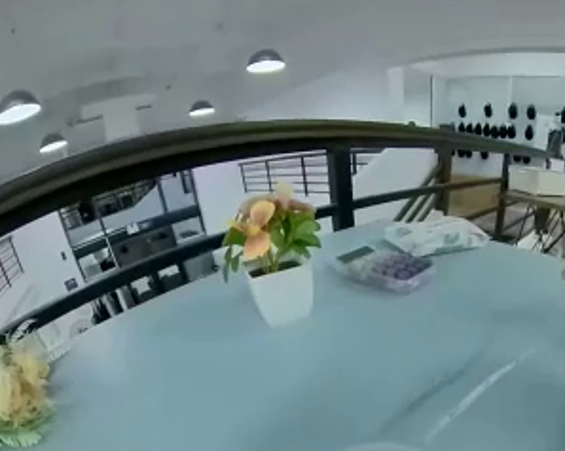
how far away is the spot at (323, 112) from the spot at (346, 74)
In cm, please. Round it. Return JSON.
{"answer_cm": 76}
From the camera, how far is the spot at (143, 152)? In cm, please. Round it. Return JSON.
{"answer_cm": 56}
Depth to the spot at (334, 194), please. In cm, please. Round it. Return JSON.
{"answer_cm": 83}
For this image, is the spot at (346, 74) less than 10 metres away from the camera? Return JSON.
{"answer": true}
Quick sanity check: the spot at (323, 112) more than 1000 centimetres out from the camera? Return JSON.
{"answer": false}
